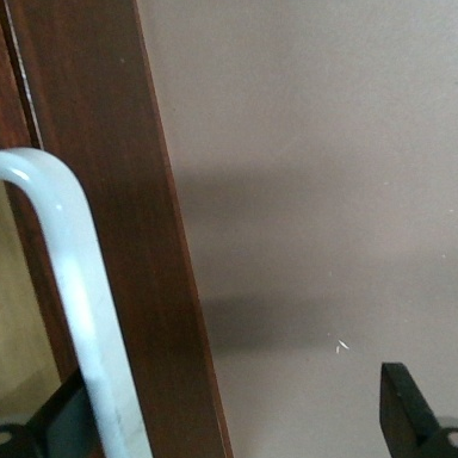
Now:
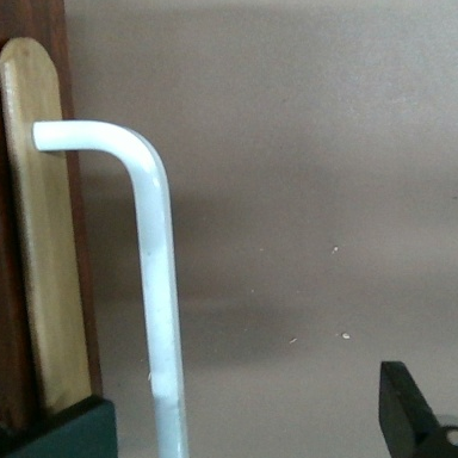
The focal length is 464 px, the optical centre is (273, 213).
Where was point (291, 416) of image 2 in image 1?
out of view
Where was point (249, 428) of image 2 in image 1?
[448, 396]
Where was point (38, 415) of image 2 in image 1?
on the gripper
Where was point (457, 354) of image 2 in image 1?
out of view
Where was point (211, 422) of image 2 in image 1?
hidden
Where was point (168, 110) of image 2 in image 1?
[342, 69]
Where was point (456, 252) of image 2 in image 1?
out of view
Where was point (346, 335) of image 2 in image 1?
out of view
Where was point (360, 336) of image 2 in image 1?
out of view
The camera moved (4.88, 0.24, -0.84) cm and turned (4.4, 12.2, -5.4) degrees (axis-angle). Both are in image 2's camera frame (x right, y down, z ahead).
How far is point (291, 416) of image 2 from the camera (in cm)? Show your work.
Match in image 1: out of view, so can't triangulate
Estimated depth ≈ 28.8 cm
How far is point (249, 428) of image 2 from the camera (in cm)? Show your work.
Match in image 1: (448, 396)
Lens distortion: small
With the camera's turn undone = (448, 396) rotated by (-4.4, -12.2, 5.4) degrees = (327, 439)
Shift in x = 327 - 249 = 78 px
Pixels from centre = 327 - 273 = 54 px
Depth = (focal length · move right - pixels from centre · move ahead) / shift = (464 · 4.88 - 54 · (-0.84)) / 78 = (2264.32 - (-45.36)) / 78 = 2309.68 / 78 = 29.6 cm
